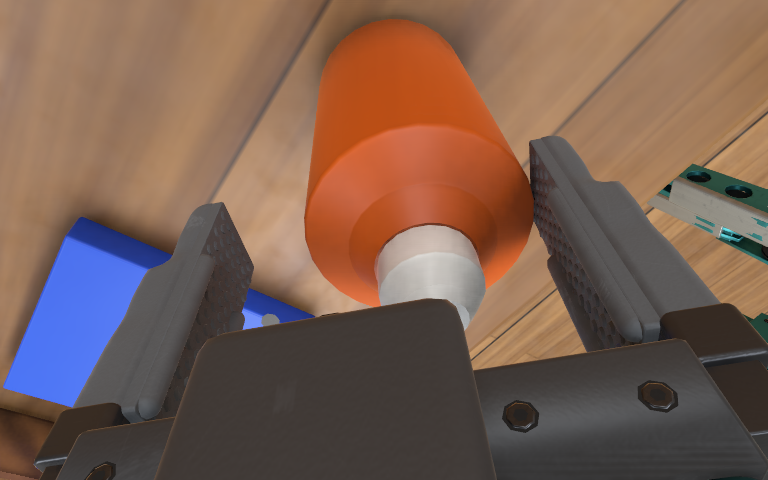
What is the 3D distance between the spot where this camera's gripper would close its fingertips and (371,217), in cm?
2.5

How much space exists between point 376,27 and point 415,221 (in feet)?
0.382

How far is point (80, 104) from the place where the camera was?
234 mm

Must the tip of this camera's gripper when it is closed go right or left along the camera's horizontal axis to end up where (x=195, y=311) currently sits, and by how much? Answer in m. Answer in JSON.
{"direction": "left", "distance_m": 0.044}

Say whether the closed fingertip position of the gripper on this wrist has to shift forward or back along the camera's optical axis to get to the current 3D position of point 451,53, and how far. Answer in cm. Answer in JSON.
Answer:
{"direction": "forward", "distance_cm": 4.4}

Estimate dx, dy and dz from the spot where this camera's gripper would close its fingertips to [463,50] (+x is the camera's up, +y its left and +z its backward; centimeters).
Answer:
(7.8, -3.8, -7.2)

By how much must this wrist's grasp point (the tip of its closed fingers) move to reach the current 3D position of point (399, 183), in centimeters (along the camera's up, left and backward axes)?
(0.5, -0.5, 2.8)

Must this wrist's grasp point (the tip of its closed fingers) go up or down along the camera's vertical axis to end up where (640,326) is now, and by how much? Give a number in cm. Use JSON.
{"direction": "down", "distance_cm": 2.5}

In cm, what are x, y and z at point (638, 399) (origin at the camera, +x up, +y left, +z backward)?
(-2.1, -3.3, -6.4)

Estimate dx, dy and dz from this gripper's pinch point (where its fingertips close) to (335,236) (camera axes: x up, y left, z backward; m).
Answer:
(-0.009, 0.013, 0.016)

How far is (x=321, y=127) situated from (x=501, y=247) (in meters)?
0.072

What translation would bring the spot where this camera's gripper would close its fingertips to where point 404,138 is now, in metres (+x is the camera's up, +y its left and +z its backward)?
(0.016, -0.006, 0.029)

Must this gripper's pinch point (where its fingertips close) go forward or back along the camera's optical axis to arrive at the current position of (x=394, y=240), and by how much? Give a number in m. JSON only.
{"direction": "back", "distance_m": 0.029}

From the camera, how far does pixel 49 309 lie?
0.935 feet

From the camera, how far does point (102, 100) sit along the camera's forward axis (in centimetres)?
23.3

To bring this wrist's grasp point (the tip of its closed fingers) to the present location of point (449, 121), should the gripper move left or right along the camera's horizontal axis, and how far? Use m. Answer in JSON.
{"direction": "right", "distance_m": 0.018}

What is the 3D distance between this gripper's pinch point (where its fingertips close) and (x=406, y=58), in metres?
0.056

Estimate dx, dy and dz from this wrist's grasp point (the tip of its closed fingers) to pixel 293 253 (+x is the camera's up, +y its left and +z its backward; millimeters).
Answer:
(-18, 53, -139)

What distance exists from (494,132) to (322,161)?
0.050m

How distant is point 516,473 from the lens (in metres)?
0.060
